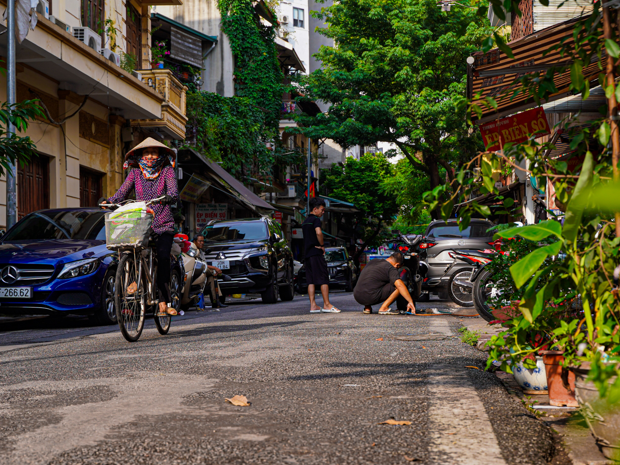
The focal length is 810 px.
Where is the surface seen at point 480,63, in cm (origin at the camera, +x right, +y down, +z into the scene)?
(179, -177, 844)

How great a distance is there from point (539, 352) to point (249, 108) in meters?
29.7

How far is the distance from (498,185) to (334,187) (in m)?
33.3

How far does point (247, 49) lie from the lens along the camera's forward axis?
33911 millimetres

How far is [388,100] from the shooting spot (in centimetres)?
2873

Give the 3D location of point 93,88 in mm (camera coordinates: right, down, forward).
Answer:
(-4823, -3205, 17874)

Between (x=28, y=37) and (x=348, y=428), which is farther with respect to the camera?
(x=28, y=37)

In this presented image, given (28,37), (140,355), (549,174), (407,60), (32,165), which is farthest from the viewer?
(407,60)

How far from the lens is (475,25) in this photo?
2808 centimetres

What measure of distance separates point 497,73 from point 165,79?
14.7 meters

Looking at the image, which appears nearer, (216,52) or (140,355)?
(140,355)

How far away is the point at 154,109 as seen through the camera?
68.6ft

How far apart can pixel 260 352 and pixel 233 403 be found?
6.97 feet

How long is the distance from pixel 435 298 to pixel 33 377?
49.3 feet

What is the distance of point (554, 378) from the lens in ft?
12.8

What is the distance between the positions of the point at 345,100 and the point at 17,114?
20.7 m

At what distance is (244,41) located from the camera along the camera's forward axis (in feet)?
111

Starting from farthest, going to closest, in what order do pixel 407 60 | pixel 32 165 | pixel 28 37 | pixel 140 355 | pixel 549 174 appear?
1. pixel 407 60
2. pixel 32 165
3. pixel 28 37
4. pixel 140 355
5. pixel 549 174

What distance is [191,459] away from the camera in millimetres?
2915

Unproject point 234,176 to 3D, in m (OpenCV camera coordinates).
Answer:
(-2.87, -2.14, 30.63)

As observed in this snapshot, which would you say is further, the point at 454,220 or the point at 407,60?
the point at 407,60

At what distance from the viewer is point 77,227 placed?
1090 centimetres

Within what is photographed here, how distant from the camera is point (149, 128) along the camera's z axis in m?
22.3
